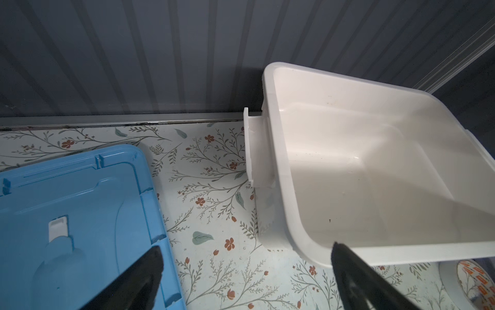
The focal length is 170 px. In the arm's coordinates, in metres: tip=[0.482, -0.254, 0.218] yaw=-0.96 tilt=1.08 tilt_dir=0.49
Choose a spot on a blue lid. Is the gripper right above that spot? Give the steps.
Blue lid: at (81, 222)
Spot straight below the gripper: (216, 272)
Offset right in the picture ≈ -0.194 m
Offset up in the picture ≈ 0.056 m
Picture right, in the arm's axes = (cos(yaw), sin(yaw)) = (cos(-0.96), sin(-0.96)) = (0.574, -0.819)
Picture up, in the arm's axes = (-sin(yaw), cos(yaw)) = (0.819, 0.574)
Move = offset right · picture right + offset up · picture up = -0.194 · (0.574, -0.819) + 0.056 · (0.819, 0.574) = (-0.065, 0.191) m
New position = tip + move = (0.482, -0.254) + (-0.065, 0.191) = (0.417, -0.063) m
Length of the move = √((-0.065)² + 0.191²) = 0.202 m
Lined up (within 0.02 m)? 0.202 ≥ 0.02, so no
